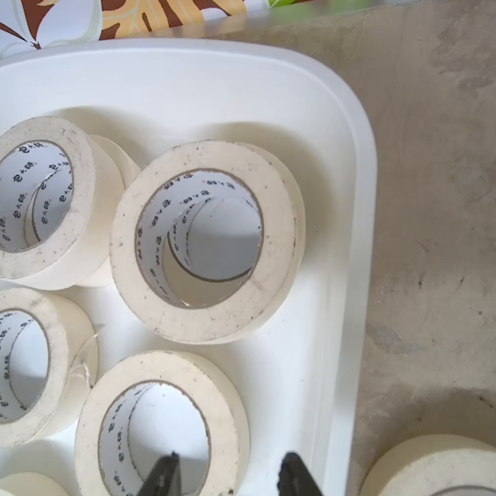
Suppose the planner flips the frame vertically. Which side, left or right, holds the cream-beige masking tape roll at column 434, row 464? Right
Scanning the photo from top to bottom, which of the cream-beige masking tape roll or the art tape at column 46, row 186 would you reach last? The cream-beige masking tape roll
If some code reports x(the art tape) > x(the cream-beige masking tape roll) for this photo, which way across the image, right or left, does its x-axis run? Left
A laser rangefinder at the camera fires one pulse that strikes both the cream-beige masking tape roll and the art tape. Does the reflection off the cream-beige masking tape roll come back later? No
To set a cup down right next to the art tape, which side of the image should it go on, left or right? Left
